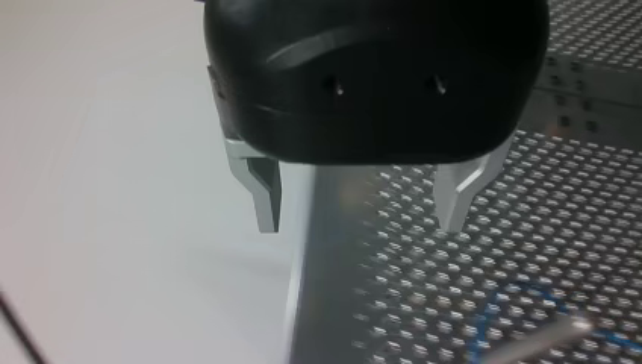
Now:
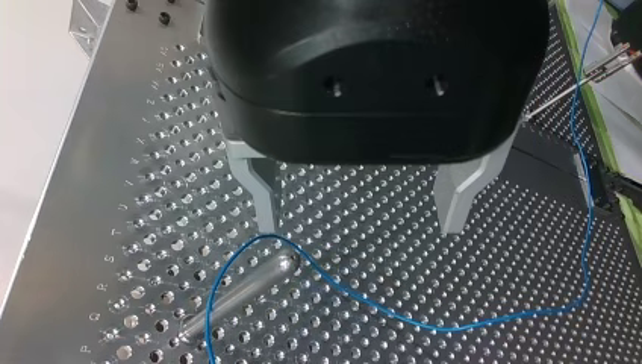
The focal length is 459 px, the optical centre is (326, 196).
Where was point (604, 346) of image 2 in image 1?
out of view
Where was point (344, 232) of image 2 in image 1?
[583, 266]
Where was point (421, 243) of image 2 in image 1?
out of view
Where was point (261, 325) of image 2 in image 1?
out of view
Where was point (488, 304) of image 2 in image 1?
out of view
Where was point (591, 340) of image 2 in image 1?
out of view
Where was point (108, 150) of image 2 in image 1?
[342, 216]
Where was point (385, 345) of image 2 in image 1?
out of view
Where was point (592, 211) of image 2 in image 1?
out of view
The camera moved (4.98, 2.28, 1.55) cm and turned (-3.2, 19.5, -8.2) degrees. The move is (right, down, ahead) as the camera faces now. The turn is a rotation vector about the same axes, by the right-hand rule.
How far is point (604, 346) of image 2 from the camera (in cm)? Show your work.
Match in image 1: out of view, so can't triangulate
Estimated depth ≈ 58.5 cm
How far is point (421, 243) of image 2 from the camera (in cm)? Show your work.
Match in image 1: out of view, so can't triangulate
Estimated depth ≈ 48.7 cm
